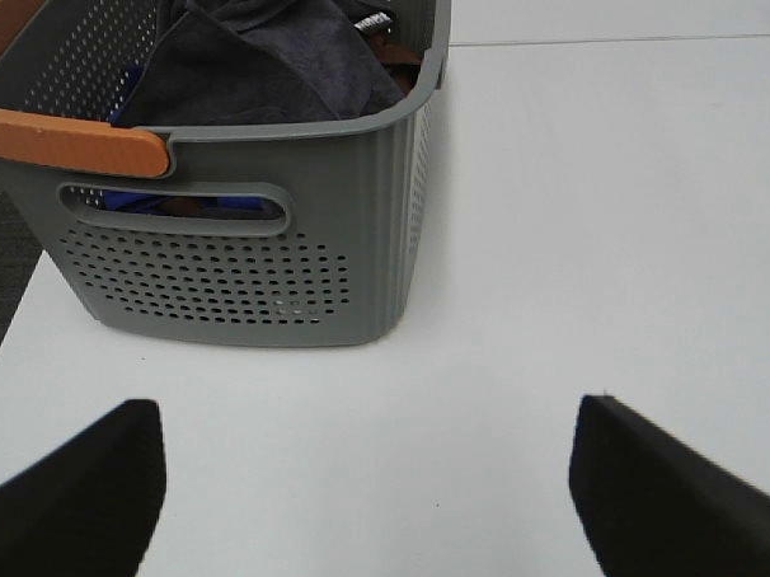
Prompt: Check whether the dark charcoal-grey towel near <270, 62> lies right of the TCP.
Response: No

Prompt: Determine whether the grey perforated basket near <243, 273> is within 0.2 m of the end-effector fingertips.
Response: No

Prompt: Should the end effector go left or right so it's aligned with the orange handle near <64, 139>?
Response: Left

